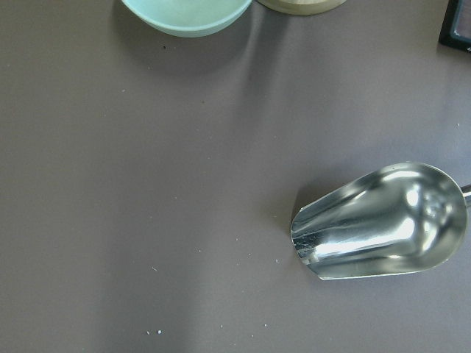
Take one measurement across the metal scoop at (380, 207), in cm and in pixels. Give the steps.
True span ≈ 9.9 cm
Endpoints: (377, 170), (386, 275)
Span in pixels = √((386 − 377)² + (275 − 170)²) = 105 px
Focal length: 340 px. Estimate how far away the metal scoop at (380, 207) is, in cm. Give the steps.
Distance = focal length × true span ÷ span in pixels = 340 × 9.9 ÷ 105 = 32.1 cm
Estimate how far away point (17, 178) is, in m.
0.33
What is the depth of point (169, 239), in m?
0.33
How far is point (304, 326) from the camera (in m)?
0.33
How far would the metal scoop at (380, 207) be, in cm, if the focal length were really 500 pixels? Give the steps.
Distance = focal length × true span ÷ span in pixels = 500 × 9.9 ÷ 105 = 47.1 cm
